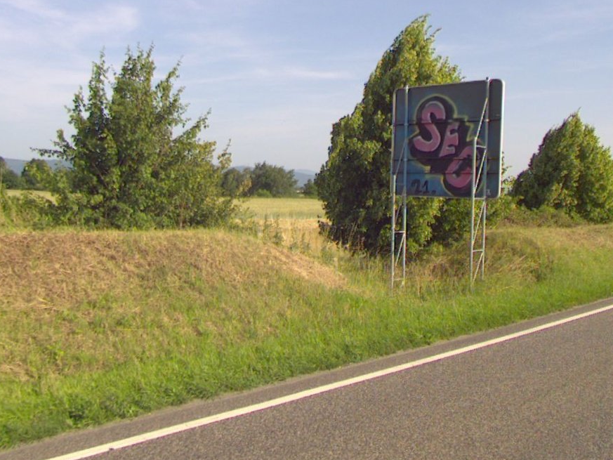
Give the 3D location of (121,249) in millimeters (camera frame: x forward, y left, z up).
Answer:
(8135, 2208, -224)

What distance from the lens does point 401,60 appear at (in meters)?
19.5

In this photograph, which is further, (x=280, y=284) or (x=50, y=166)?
(x=50, y=166)

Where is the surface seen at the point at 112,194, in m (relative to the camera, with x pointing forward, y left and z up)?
(10.97, 3.13, 0.56)

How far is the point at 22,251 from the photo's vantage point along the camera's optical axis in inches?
285

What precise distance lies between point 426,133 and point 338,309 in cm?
698

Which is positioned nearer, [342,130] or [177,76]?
[177,76]

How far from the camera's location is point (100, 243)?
26.4ft

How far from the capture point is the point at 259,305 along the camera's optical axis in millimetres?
8444

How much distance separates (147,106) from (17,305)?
16.9ft

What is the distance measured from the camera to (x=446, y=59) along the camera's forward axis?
62.9 feet

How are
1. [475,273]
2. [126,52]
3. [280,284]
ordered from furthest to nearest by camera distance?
[475,273] > [126,52] > [280,284]

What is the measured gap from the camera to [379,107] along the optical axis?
64.2 ft

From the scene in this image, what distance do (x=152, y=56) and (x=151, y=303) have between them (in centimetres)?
615

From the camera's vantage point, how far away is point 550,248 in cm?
1855

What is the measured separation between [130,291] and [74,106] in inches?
211

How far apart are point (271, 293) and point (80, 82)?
5312 mm

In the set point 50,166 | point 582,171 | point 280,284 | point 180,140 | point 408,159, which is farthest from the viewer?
point 582,171

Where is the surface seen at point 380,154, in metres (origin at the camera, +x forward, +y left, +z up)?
(18.92, -1.94, 1.95)

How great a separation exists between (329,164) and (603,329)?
10165 mm

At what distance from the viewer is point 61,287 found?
22.7 ft

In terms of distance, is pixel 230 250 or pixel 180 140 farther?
pixel 180 140

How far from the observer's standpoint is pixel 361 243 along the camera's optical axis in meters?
18.8
